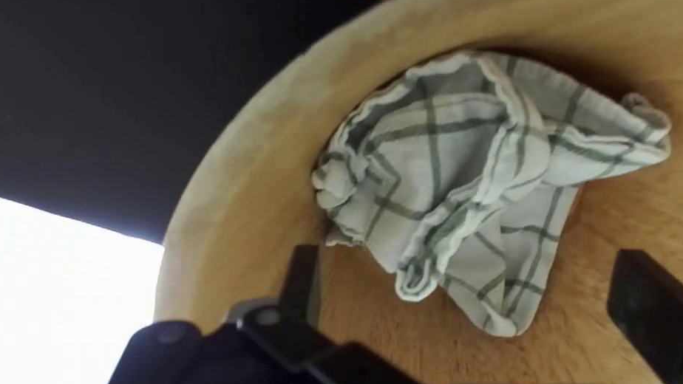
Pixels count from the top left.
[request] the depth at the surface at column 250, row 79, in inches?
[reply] 12.6 in
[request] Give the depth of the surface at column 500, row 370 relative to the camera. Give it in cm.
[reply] 34.6 cm
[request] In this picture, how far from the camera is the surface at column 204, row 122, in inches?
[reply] 13.1 in
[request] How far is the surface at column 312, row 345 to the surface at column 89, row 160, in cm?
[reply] 28.8 cm
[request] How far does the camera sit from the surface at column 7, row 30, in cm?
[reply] 30.3 cm
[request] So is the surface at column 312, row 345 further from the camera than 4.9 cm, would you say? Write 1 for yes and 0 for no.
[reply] 1
